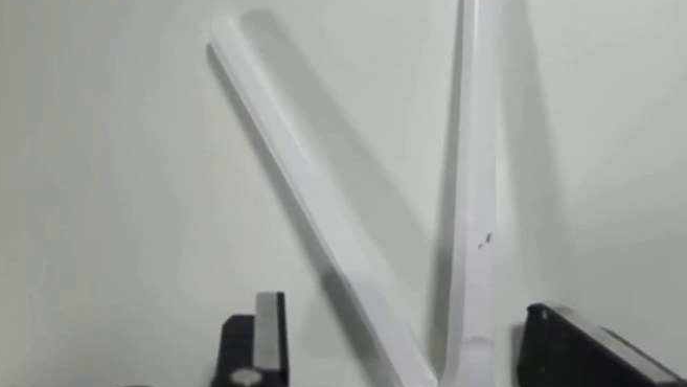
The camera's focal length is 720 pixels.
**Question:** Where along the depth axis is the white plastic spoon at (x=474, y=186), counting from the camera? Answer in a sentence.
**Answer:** The camera sees the white plastic spoon at (x=474, y=186) at a depth of 16.9 cm.

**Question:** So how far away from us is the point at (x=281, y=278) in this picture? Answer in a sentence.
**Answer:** The depth at the point at (x=281, y=278) is 17.2 cm.

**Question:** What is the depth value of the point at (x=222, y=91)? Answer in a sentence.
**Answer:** The estimated depth of the point at (x=222, y=91) from the camera is 17.5 cm.

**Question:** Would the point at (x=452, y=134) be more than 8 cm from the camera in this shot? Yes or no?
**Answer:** yes

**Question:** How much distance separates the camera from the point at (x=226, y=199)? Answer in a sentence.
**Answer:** The camera is separated from the point at (x=226, y=199) by 17.4 cm.

